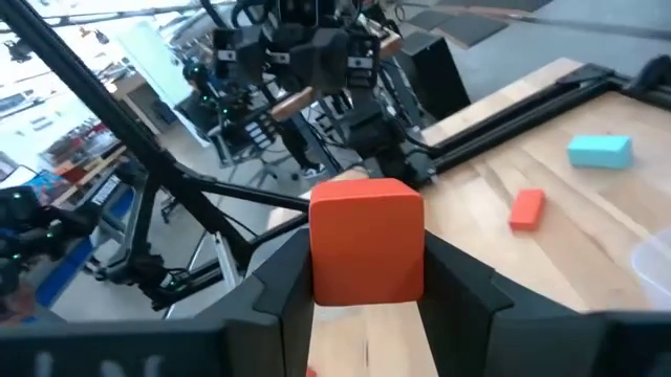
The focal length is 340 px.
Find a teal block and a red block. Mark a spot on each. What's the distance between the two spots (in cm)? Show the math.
Teal block: at (598, 151), depth ≈ 41.9 cm
Red block: at (529, 200), depth ≈ 43.2 cm
Gap in the image plane ≈ 10.2 cm
Depth gap = 43.2 − 41.9 = 1.3 cm
Straight-line distance = √(gap in the image plane² + depth gap²) = √(10.2² + 1.3²) = 10.3 cm
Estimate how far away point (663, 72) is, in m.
0.468
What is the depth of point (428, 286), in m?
0.086
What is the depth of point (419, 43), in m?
2.364
